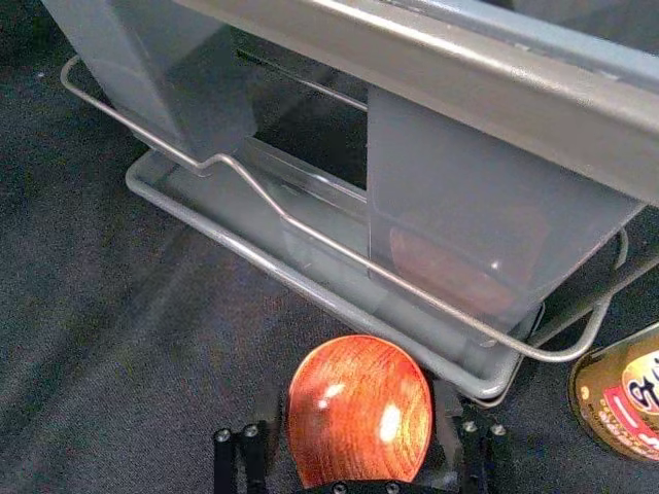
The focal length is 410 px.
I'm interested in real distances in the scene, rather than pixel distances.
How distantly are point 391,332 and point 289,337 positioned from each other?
54mm

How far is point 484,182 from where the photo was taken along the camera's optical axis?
9.0 centimetres

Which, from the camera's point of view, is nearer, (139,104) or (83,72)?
(139,104)

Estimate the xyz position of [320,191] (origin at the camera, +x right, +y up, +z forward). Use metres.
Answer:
(-0.005, 0.032, 0.233)

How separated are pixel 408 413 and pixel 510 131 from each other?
134 mm

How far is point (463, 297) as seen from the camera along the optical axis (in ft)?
0.457

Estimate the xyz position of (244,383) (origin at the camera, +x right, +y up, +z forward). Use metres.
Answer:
(-0.041, -0.067, 0.200)

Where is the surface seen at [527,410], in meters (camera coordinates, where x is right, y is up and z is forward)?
(0.091, -0.074, 0.184)

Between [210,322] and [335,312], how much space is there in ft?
0.226

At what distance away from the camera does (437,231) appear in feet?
0.386

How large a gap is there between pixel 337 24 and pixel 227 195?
0.179 meters

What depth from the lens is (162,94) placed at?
160 millimetres

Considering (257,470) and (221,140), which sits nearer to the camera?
(257,470)

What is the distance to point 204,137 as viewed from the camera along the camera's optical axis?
0.187 meters

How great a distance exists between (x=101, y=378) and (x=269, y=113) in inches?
7.49

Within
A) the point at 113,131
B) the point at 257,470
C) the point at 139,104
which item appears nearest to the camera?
the point at 257,470

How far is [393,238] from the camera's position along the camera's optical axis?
5.40 inches

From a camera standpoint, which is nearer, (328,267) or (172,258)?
(328,267)

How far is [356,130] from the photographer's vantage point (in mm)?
265

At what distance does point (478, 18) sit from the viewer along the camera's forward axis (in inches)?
2.38

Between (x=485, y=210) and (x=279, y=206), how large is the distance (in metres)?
0.070

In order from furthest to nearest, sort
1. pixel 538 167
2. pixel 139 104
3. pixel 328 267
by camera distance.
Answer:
1. pixel 328 267
2. pixel 139 104
3. pixel 538 167

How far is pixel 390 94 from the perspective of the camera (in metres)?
0.086
